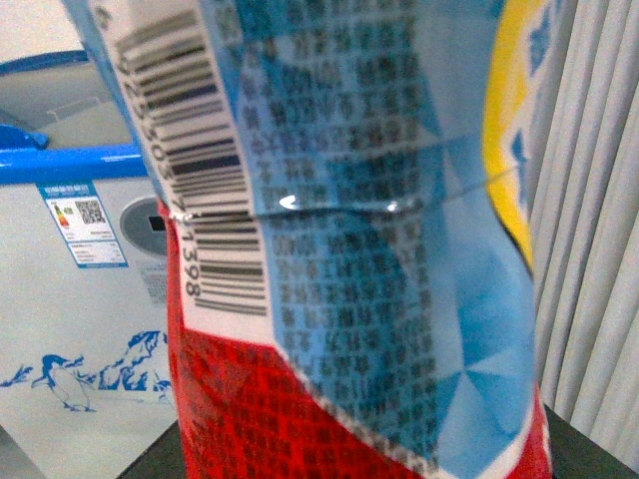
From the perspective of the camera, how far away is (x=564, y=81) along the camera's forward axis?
448 mm

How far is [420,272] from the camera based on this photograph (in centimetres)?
6.2

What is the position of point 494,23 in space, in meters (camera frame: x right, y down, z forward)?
(0.027, -0.034, 0.060)

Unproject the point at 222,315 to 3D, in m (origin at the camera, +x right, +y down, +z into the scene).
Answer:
(-0.016, 0.012, 0.064)

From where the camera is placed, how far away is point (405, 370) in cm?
6.2

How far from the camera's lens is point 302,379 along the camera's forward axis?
60 millimetres

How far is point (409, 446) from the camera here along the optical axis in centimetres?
6.2

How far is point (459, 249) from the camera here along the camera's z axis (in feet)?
0.21

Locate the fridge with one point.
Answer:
(60, 300)

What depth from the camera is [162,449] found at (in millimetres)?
61

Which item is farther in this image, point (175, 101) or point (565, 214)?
point (565, 214)

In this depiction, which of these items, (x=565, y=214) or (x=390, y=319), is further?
(x=565, y=214)

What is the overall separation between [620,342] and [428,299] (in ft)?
1.68

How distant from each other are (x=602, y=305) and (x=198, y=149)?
53.8 cm

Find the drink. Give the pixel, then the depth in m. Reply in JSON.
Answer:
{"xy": [359, 250], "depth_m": 0.060}

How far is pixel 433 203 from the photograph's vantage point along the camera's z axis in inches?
2.43

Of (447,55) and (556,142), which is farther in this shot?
(556,142)

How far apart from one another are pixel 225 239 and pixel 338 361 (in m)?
0.03

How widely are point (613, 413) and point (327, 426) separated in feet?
1.88
